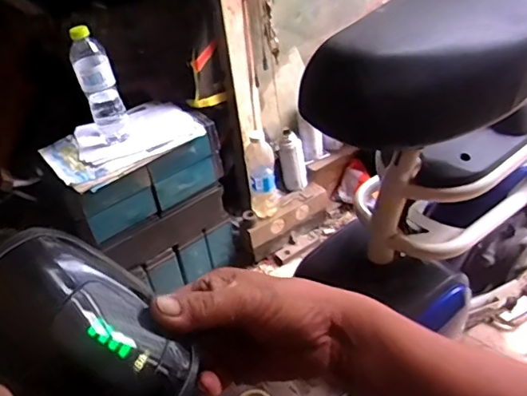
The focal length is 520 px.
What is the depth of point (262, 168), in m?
1.24
